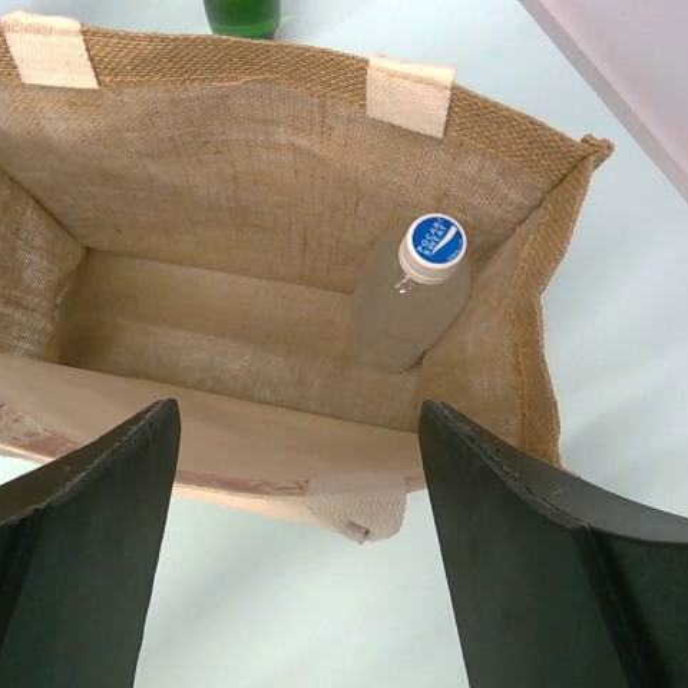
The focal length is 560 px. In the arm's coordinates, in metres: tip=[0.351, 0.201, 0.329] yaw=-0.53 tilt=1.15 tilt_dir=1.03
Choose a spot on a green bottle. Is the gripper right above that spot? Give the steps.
Green bottle: pixel (247, 25)
Where the gripper would land: (298, 449)
Error right in the picture ≈ -0.042 m
Error up in the picture ≈ 0.373 m
Picture right, in the arm's axes = (cos(yaw), sin(yaw)) = (cos(-0.53), sin(-0.53)) = (0.863, -0.506)
Picture up, in the arm's axes = (-sin(yaw), cos(yaw)) = (0.506, 0.863)
Move = error right × picture right + error up × picture up = -0.042 × (0.863, -0.506) + 0.373 × (0.506, 0.863) = (0.152, 0.343) m
Target = tip + move = (0.351, 0.201) + (0.152, 0.343) = (0.503, 0.544) m
Distance to move = √(0.152² + 0.343²) = 0.375 m
Lined up (within 0.02 m)? 0.375 ≥ 0.02, so no
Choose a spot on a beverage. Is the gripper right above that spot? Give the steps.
Beverage: pixel (416, 278)
Where the gripper would land: (298, 449)
Error right in the picture ≈ 0.060 m
Error up in the picture ≈ 0.085 m
Picture right, in the arm's axes = (cos(yaw), sin(yaw)) = (cos(-0.53), sin(-0.53)) = (0.863, -0.506)
Picture up, in the arm's axes = (-sin(yaw), cos(yaw)) = (0.506, 0.863)
Move = error right × picture right + error up × picture up = 0.060 × (0.863, -0.506) + 0.085 × (0.506, 0.863) = (0.095, 0.043) m
Target = tip + move = (0.351, 0.201) + (0.095, 0.043) = (0.446, 0.244) m
Distance to move = √(0.095² + 0.043²) = 0.104 m
Lined up (within 0.02 m)? 0.104 ≥ 0.02, so no
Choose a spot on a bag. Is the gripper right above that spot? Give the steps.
Bag: pixel (98, 222)
Where the gripper would land: (298, 449)
Error right in the picture ≈ -0.156 m
Error up in the picture ≈ 0.185 m
Picture right, in the arm's axes = (cos(yaw), sin(yaw)) = (cos(-0.53), sin(-0.53)) = (0.863, -0.506)
Picture up, in the arm's axes = (-sin(yaw), cos(yaw)) = (0.506, 0.863)
Move = error right × picture right + error up × picture up = -0.156 × (0.863, -0.506) + 0.185 × (0.506, 0.863) = (-0.041, 0.239) m
Target = tip + move = (0.351, 0.201) + (-0.041, 0.239) = (0.310, 0.440) m
Distance to move = √((-0.041)² + 0.239²) = 0.242 m
Lined up (within 0.02 m)? 0.242 ≥ 0.02, so no
